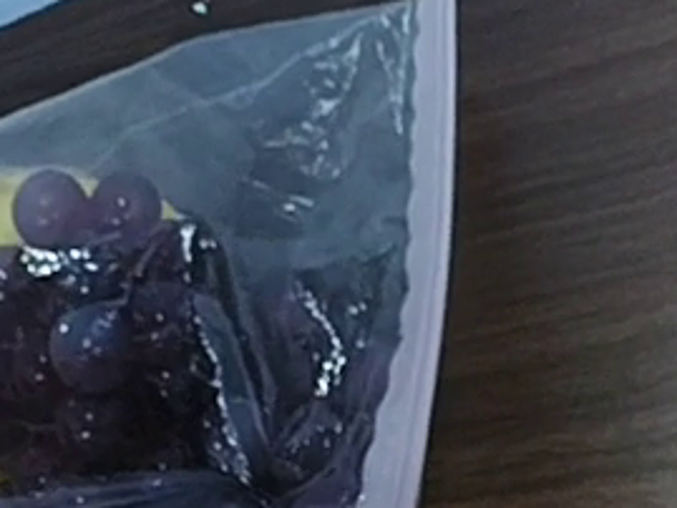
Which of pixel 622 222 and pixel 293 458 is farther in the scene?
pixel 622 222

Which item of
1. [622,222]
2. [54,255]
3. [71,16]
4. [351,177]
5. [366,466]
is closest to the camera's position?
[366,466]

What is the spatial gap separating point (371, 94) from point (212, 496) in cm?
13.1

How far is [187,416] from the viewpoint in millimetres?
195

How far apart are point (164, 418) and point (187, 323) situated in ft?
0.076

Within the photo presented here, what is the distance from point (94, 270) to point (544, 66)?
0.145 m

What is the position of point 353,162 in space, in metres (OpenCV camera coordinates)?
(0.004, -0.027, 0.252)

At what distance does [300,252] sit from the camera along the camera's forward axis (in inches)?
9.52

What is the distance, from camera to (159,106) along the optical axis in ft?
0.944

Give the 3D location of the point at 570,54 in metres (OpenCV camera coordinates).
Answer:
(0.070, -0.062, 0.249)

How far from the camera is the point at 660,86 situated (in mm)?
235

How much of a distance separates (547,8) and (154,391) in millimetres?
167

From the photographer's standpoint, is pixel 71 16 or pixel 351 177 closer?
pixel 351 177

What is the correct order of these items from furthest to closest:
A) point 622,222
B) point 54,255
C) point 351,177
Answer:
point 351,177 → point 622,222 → point 54,255

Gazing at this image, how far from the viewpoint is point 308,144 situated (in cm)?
26.1

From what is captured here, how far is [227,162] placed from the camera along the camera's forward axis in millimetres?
268

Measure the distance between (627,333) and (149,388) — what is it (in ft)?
0.404

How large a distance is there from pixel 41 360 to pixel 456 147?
133 mm

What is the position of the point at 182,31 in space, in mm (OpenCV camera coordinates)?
(-59, -82, 304)

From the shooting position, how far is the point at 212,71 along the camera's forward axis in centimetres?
28.7

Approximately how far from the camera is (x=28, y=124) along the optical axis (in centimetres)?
30.8

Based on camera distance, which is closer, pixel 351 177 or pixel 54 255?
pixel 54 255

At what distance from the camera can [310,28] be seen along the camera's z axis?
11.03 inches
